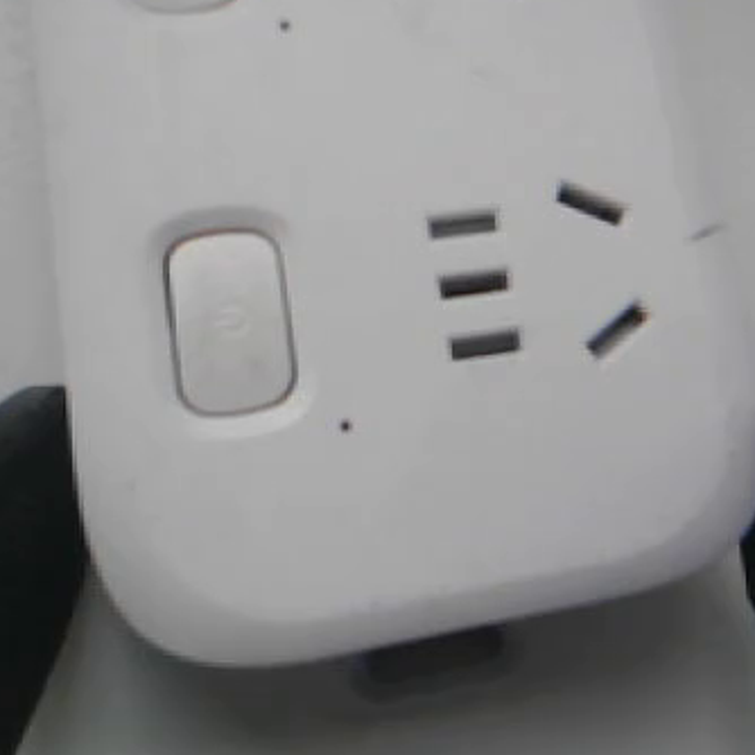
Tell me if the tool tip is pointed at the strip located at x=417, y=139 with no more than 1 in of miss. Reply YES or NO.
NO

